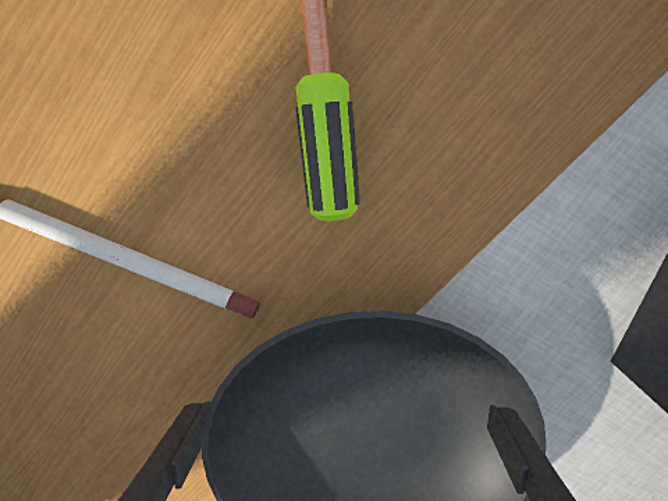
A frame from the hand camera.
I need the depth offset of the pen at (x=116, y=253) relative to the screwdriver at (x=326, y=124), please. Roughly 34 millimeters.
I need the depth offset of the bowl at (x=366, y=415) relative to pixel (x=603, y=3), please. Roughly 61 millimeters.
In the actual world, the screwdriver at (x=326, y=124) is how far from the pen at (x=116, y=253)? Roughly 112 millimeters.
